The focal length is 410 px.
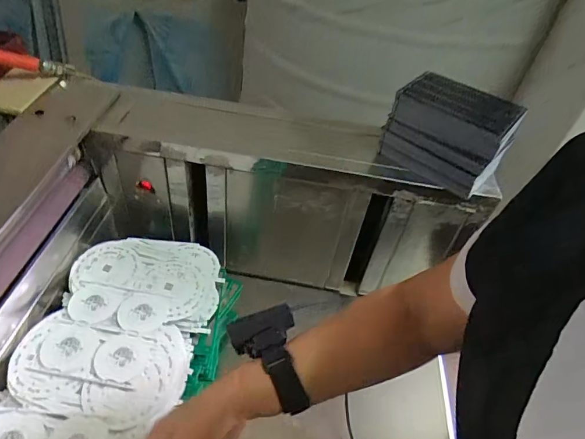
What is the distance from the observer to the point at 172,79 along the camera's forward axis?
1.889m

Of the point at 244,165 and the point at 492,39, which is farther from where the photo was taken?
the point at 492,39

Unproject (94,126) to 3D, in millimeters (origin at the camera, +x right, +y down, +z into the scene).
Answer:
(-296, -139, 606)

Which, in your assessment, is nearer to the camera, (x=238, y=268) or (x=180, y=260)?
(x=180, y=260)

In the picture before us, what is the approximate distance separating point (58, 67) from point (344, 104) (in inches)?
26.32

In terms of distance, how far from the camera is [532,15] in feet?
3.548

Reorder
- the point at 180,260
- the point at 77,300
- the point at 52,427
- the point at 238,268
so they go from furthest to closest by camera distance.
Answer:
1. the point at 238,268
2. the point at 180,260
3. the point at 77,300
4. the point at 52,427

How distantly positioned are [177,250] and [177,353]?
184mm

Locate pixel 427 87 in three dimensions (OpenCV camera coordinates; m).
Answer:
(0.181, -0.178, 0.568)

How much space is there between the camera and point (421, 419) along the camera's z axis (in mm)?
736

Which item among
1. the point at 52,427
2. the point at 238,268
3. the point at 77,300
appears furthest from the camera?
the point at 238,268

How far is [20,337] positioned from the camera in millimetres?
522

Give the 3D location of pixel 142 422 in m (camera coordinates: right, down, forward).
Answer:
(-0.171, 0.232, 0.466)

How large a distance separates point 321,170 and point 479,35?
2.513ft

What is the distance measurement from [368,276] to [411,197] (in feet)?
0.648

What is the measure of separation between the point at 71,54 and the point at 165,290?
1.788 m

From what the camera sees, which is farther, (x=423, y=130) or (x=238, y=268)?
(x=238, y=268)

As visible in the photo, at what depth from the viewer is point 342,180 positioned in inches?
24.12

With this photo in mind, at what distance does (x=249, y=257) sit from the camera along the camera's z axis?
75.6 centimetres

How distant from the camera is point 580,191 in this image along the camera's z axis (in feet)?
0.945

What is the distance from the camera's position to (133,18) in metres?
1.549

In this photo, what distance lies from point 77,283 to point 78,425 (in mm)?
207

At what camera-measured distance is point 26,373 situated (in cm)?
48.2
